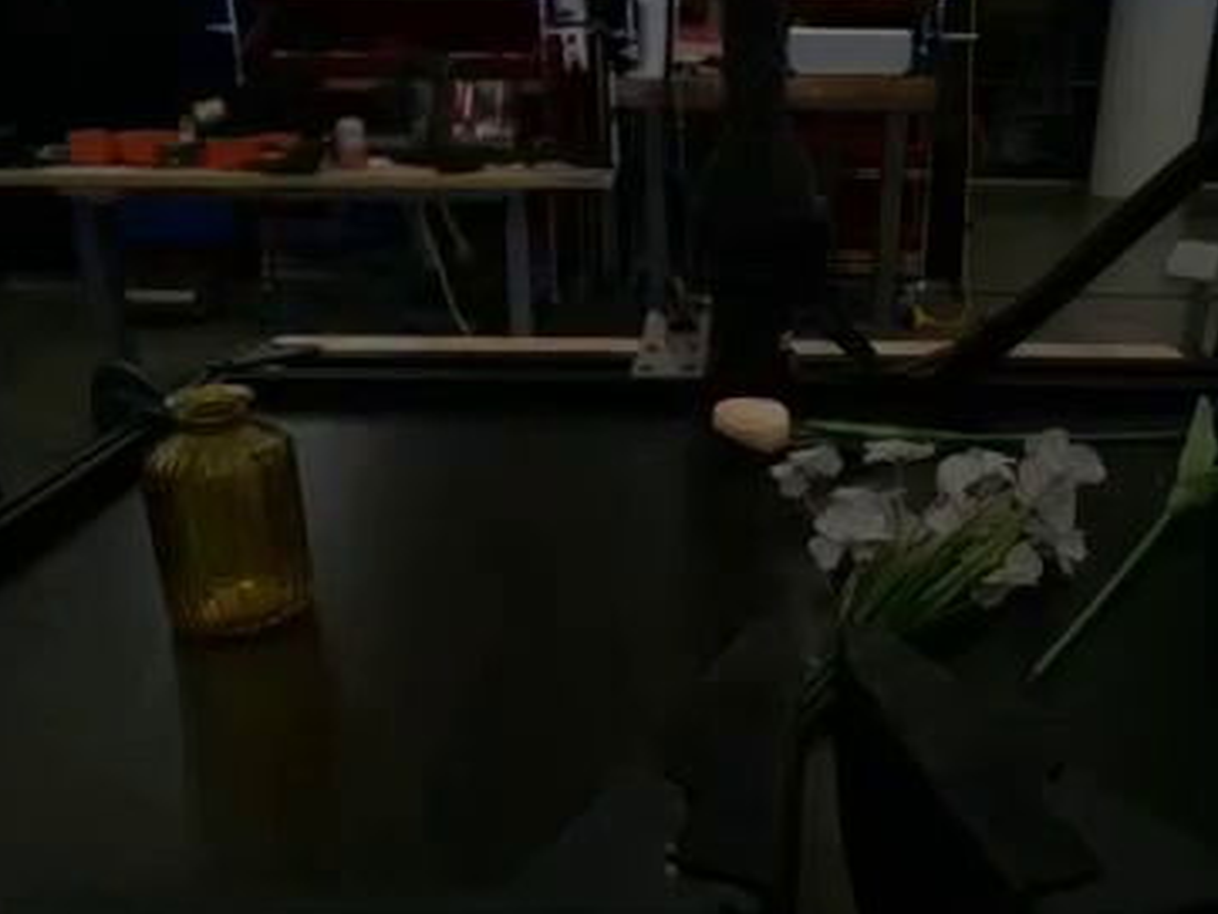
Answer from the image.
For someone standing behind the camera and looking the same way, is the amber vase to their left or right? Left
The amber vase would end up on which side, right or left, if the picture were turned through 180°? Right
